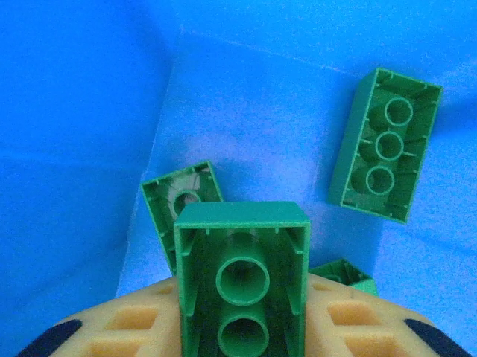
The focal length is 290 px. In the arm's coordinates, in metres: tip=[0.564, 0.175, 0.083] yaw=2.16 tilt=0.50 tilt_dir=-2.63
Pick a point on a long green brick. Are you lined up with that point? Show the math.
Long green brick: at (192, 184)
Going straight down, the gripper lands at: (242, 288)
Error right in the picture ≈ -0.022 m
Error up in the picture ≈ 0.036 m
Picture right, in the arm's axes = (cos(yaw), sin(yaw)) = (cos(2.16), sin(2.16)) = (-0.556, 0.831)
Picture up, in the arm's axes = (-sin(yaw), cos(yaw)) = (-0.831, -0.556)
Move = error right × picture right + error up × picture up = -0.022 × (-0.556, 0.831) + 0.036 × (-0.831, -0.556) = (-0.018, -0.038) m
Target = tip + move = (0.564, 0.175) + (-0.018, -0.038) = (0.546, 0.137) m
Length of the move = √((-0.018)² + (-0.038)²) = 0.042 m
Lined up (within 0.02 m)? 0.042 ≥ 0.02, so no
